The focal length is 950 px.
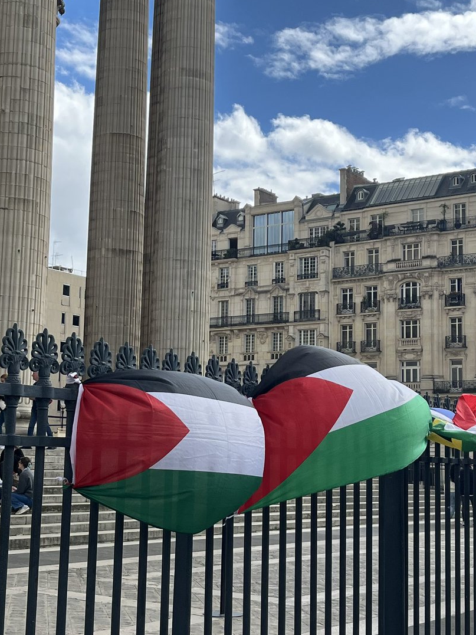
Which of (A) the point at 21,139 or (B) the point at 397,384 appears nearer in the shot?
(B) the point at 397,384

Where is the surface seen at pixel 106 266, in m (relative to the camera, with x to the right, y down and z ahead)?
(-3.80, -1.47, 27.49)

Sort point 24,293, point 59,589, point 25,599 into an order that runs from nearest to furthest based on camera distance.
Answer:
1. point 59,589
2. point 25,599
3. point 24,293

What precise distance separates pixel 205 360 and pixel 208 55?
8721 mm

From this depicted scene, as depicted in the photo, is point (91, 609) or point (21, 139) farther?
point (21, 139)

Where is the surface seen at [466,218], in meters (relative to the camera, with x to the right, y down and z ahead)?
(16.71, -7.28, 69.90)

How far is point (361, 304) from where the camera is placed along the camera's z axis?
72.5 metres

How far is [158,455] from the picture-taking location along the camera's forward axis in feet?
13.3

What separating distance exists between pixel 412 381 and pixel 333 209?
57.2 feet

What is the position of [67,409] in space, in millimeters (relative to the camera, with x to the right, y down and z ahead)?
(-740, 398, 4138)

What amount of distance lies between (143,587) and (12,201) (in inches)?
701

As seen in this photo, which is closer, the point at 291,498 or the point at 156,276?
the point at 291,498

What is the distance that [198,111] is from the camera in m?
26.8

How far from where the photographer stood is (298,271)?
75890 millimetres

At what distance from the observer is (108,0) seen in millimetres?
28551

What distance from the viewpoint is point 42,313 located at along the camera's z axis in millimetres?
21243

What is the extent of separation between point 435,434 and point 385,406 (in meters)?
1.19

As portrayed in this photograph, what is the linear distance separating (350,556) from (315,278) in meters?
58.7

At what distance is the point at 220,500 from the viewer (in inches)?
167

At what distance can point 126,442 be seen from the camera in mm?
4005

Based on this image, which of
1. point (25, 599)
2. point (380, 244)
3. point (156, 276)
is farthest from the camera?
point (380, 244)

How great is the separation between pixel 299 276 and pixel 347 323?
5784mm

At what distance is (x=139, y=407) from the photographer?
13.3ft
